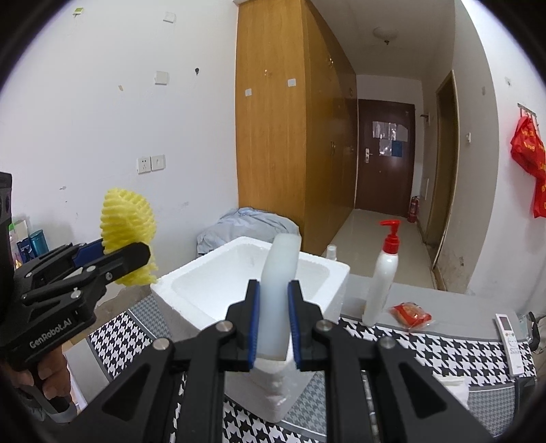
Measured from the camera, the closer of the spot at pixel 233,159 and the spot at pixel 390,115 is the spot at pixel 233,159.
As the crow flies, the spot at pixel 390,115 to the spot at pixel 233,159 is 298 centimetres.
The spot at pixel 434,202 appears at a camera distance of 202 centimetres.
The camera sees the spot at pixel 236,56 at a depth of 123 centimetres.
Between the spot at pixel 293,291 and the spot at pixel 404,98, the nearer to the camera turns out to be the spot at pixel 293,291.
